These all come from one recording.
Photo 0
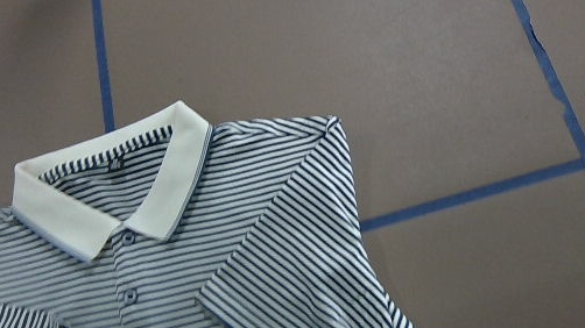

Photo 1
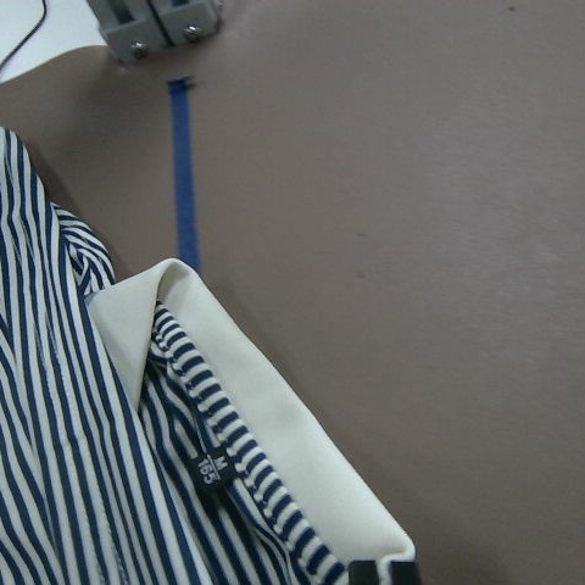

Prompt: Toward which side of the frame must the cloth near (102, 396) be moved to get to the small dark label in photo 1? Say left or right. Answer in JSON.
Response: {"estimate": "right"}

